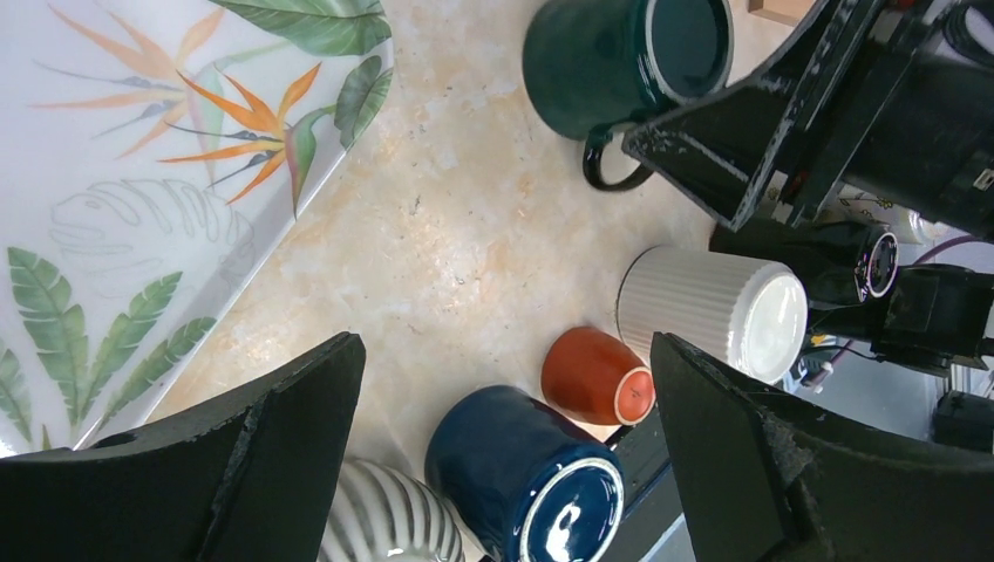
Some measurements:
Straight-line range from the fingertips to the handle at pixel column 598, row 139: 0.199 m.
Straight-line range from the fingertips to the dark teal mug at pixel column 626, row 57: 0.170 m.
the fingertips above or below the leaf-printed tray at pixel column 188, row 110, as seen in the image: Below.
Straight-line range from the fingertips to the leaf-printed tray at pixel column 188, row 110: 0.171 m.
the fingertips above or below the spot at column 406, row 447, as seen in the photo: Above.
